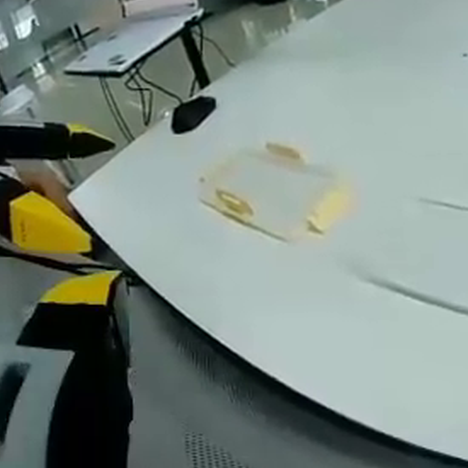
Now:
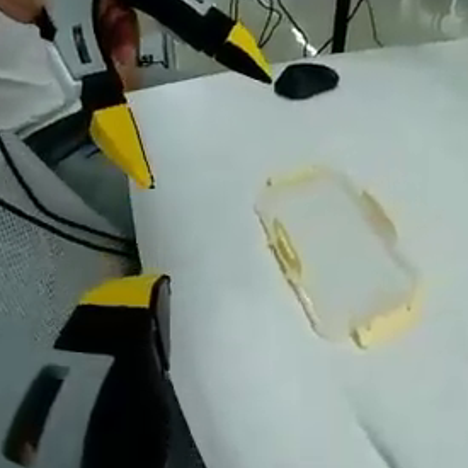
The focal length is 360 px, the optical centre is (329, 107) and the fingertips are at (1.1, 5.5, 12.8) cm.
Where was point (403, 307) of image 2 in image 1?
[335, 192]
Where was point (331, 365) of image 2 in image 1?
[306, 252]
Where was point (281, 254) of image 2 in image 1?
[232, 211]
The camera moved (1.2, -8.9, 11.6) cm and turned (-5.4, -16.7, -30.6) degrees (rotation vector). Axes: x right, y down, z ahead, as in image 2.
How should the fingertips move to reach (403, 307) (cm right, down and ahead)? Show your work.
In image 1: (335, 192)
Lens distortion: too large to triangulate
Depth ≈ 26.8 cm
Right of the camera ≈ 6.3 cm
Down from the camera ≈ 17.1 cm
Offset = (right, down, depth) - fingertips = (6.3, 17.1, 26.8) - (1.1, 5.5, 12.8) = (5.2, 11.6, 14.0) cm
Between the fingers? no
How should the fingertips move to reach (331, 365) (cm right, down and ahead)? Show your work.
In image 1: (306, 252)
Lens distortion: too large to triangulate
Depth ≈ 22.2 cm
Right of the camera ≈ 0.1 cm
Down from the camera ≈ 19.6 cm
Offset = (right, down, depth) - fingertips = (0.1, 19.6, 22.2) - (1.1, 5.5, 12.8) = (-1.0, 14.1, 9.4) cm
Between the fingers? no
